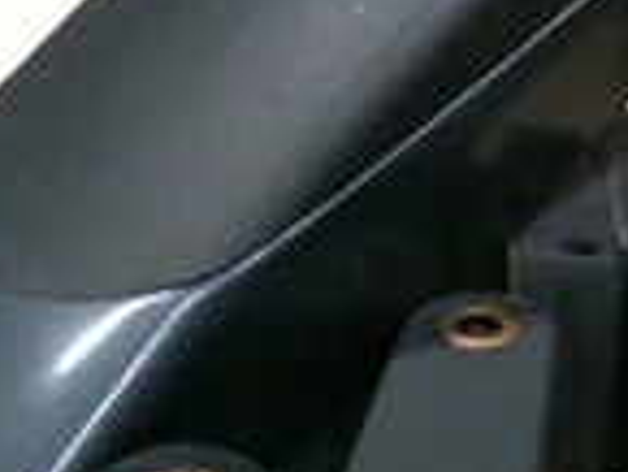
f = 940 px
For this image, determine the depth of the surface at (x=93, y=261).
roughly 3.2 inches
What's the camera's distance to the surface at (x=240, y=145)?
roughly 3.1 inches
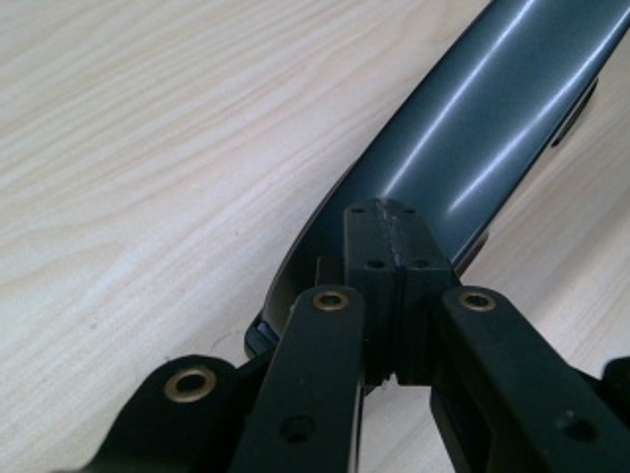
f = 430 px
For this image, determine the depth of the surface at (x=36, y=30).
roughly 9.0 inches
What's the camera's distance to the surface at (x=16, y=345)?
roughly 6.4 inches
